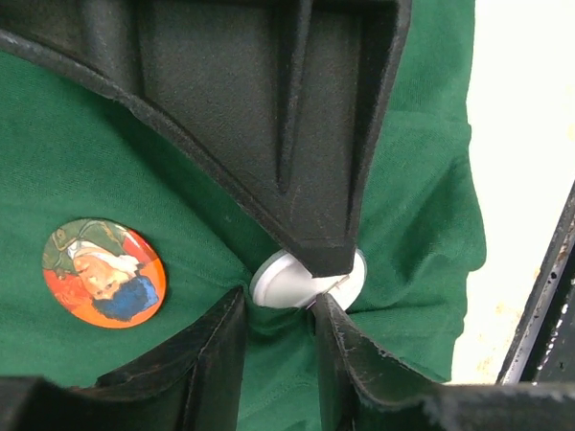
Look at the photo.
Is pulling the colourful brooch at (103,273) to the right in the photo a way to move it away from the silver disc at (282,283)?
No
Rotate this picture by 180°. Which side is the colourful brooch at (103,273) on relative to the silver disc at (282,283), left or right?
Right
